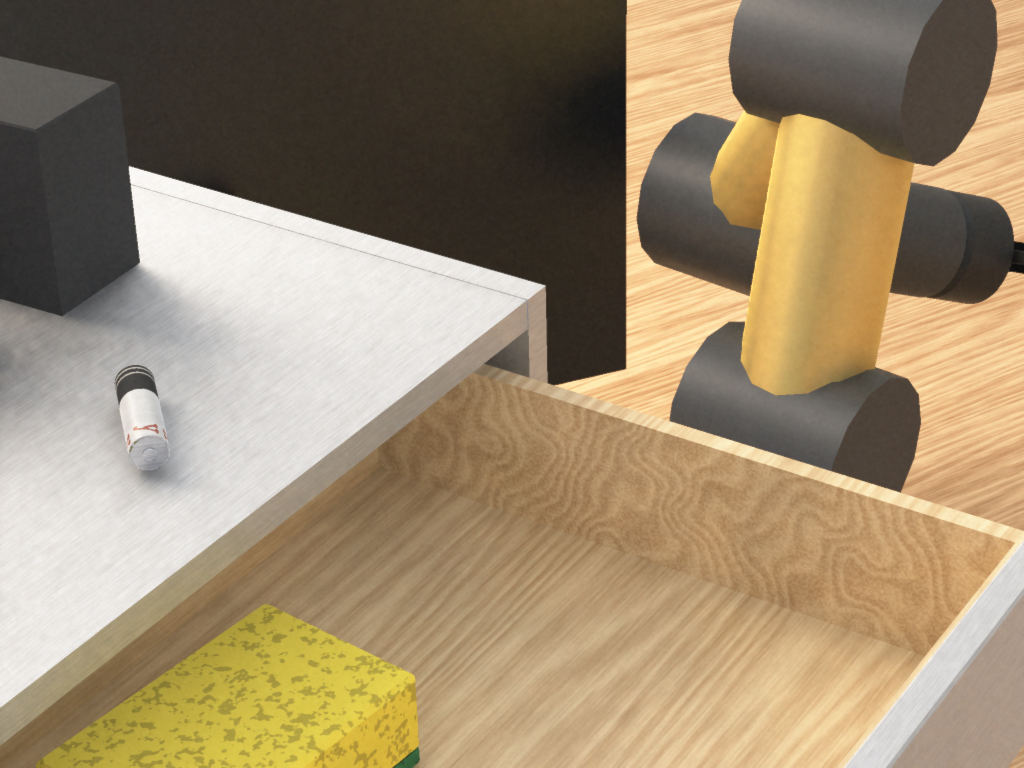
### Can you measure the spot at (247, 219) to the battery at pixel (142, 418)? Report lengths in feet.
0.6 feet.

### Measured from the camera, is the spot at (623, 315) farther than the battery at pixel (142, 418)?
Yes.

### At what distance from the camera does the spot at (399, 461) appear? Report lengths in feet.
3.2 feet.

